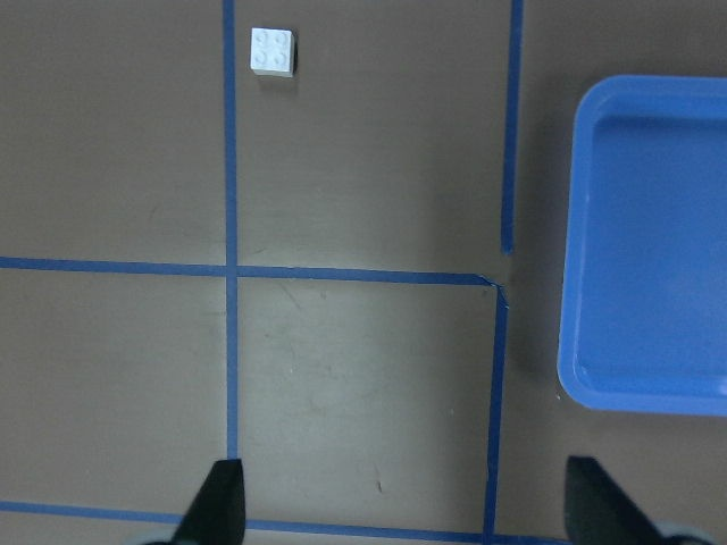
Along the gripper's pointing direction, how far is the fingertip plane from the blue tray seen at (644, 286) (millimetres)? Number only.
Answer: 296
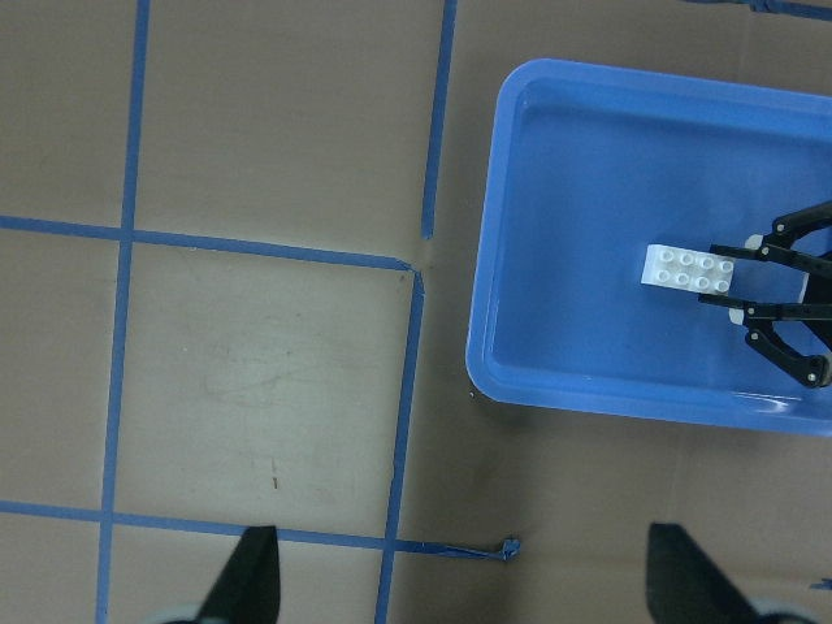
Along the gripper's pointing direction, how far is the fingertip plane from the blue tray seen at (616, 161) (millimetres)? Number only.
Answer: 349
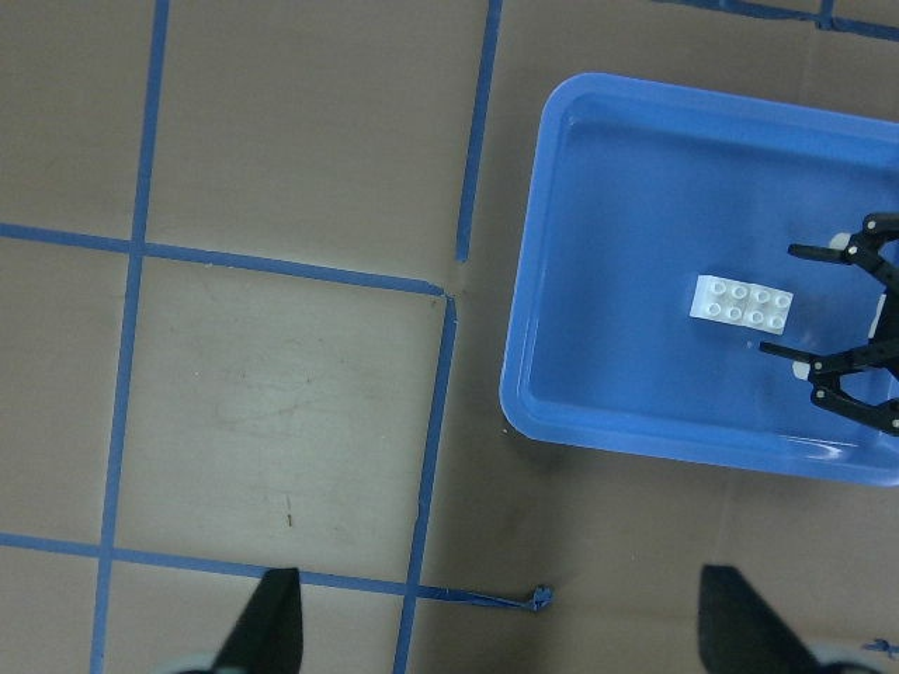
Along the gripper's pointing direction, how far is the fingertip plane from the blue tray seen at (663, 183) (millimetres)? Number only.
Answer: 352
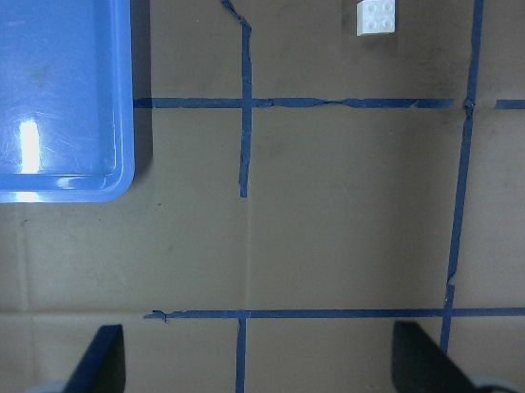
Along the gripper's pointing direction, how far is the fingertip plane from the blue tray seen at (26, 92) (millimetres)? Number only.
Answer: 311
